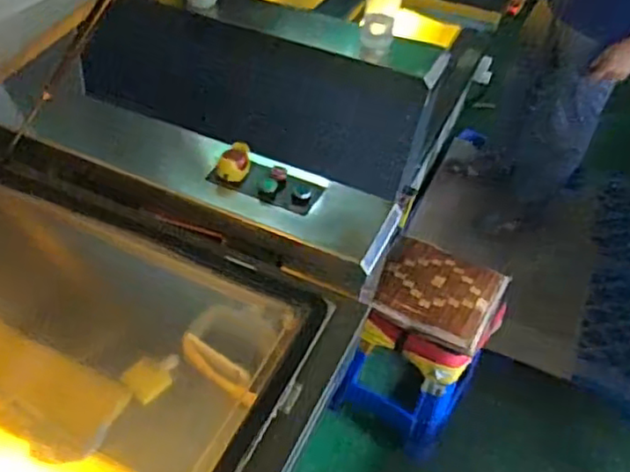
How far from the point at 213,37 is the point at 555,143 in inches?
50.11

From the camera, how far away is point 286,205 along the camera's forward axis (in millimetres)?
1019

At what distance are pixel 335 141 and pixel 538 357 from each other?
141.2cm

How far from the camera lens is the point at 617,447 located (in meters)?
1.968

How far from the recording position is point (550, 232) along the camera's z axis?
2.607 m

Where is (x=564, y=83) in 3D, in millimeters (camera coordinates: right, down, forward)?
(783, -479, 2170)

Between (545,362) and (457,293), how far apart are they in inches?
42.07

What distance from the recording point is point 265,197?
103.2cm

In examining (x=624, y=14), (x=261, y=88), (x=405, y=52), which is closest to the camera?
(x=405, y=52)

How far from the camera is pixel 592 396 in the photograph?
2101 millimetres

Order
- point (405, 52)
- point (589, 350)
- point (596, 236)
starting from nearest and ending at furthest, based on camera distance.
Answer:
point (405, 52) → point (589, 350) → point (596, 236)

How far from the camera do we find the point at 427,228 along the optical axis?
2747mm

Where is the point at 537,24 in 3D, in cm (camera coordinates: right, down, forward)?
(70.9, -68.4, 221.8)

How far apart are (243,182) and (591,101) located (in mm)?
1509

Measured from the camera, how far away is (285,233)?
1.015 metres

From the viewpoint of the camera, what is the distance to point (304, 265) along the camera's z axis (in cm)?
100.8

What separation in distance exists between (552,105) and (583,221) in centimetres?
57.5

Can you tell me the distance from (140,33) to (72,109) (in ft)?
1.047

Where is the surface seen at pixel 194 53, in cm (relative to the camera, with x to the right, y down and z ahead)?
(-32.9, -48.8, 167.7)

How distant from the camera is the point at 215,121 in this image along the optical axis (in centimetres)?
177.8

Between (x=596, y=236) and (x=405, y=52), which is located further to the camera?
(x=596, y=236)

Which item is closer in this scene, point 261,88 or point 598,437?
point 261,88

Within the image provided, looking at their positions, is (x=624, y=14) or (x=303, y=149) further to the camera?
(x=624, y=14)
